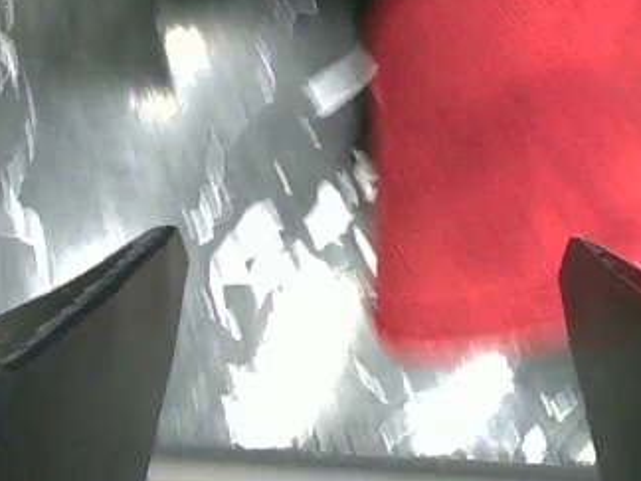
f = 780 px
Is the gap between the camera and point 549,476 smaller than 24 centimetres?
no

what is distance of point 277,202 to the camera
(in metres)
approximately 0.196 metres

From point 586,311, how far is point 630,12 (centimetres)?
approximately 6.5 centimetres

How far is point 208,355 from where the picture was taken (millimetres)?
approximately 226 millimetres

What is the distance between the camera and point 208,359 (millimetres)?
approximately 227 millimetres

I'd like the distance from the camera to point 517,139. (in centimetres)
approximately 16.6 centimetres

